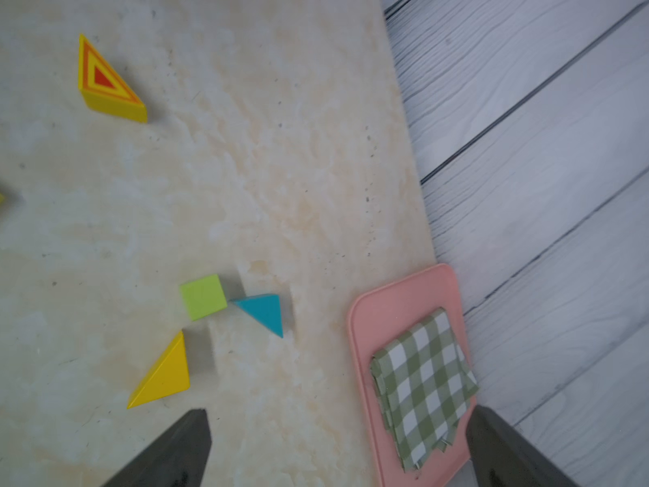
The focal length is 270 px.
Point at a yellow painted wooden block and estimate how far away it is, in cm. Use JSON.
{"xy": [110, 97], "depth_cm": 20.4}
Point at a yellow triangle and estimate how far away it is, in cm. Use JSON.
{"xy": [166, 379], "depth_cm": 21.1}
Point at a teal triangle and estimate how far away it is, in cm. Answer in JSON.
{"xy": [261, 307], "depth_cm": 25.5}
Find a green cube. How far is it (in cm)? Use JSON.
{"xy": [202, 293], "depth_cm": 22.8}
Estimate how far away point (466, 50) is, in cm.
35.5
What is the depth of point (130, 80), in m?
0.231
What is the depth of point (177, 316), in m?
0.242
